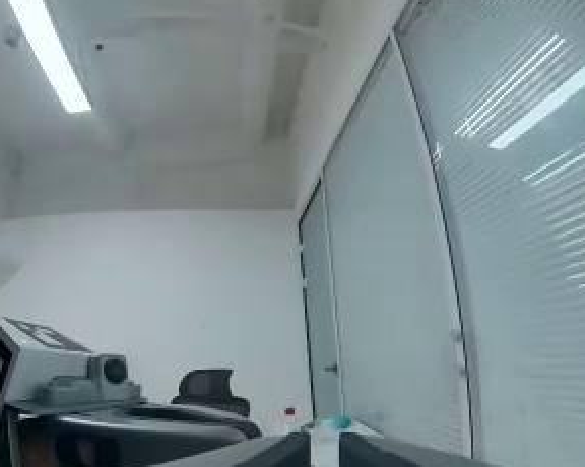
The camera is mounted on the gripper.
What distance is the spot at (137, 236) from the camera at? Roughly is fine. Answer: ~279 cm
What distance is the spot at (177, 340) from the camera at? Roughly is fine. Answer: ~251 cm
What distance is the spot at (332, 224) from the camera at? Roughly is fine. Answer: ~192 cm
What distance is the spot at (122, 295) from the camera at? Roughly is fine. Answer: ~259 cm
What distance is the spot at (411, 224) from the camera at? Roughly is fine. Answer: ~103 cm
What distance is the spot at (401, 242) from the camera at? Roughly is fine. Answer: ~109 cm
